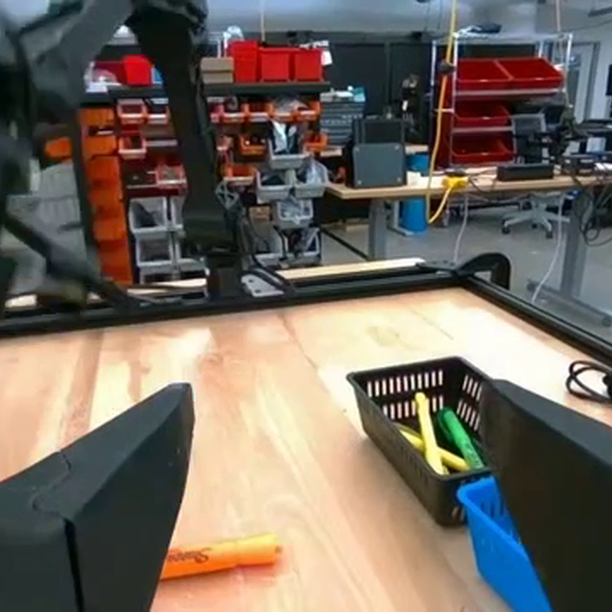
Operator: How would the gripper need to translate, in its own coordinates, for its tips to touch the marker at pixel column 249, row 551? Answer in a sentence.
Robot: The TCP reaches the marker at pixel column 249, row 551 after a tool-frame translation of 1.2 inches left, 8.2 inches down and 6.8 inches forward.
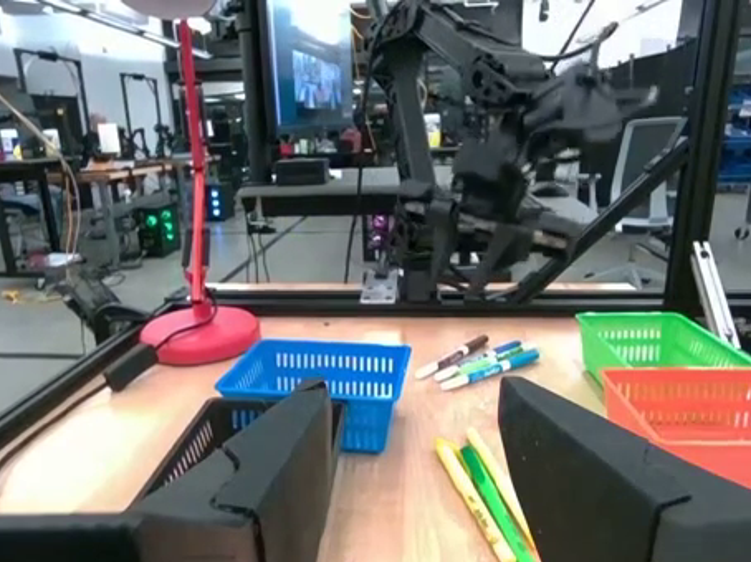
Operator: How would the gripper need to translate, in its own coordinates, for its tips to touch the green marker at pixel column 473, row 463? Answer in a sentence.
Robot: The TCP reaches the green marker at pixel column 473, row 463 after a tool-frame translation of 3.0 inches right, 8.0 inches down and 9.8 inches forward.
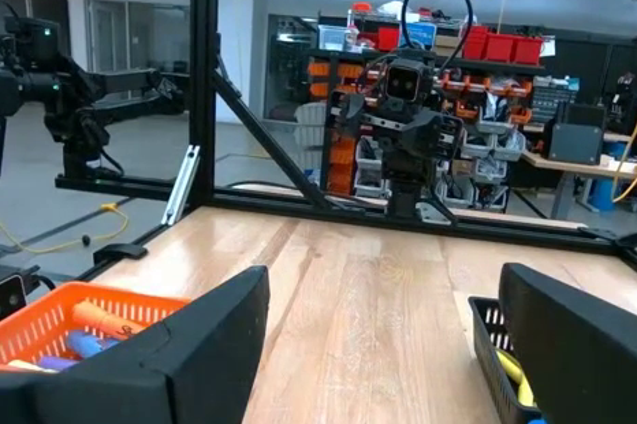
Operator: How would the gripper need to translate, in its own coordinates, for its tips to touch the orange tray at pixel column 28, row 338? Answer in a sentence.
Robot: The TCP reaches the orange tray at pixel column 28, row 338 after a tool-frame translation of 9.5 inches left, 5.9 inches down and 6.8 inches forward.
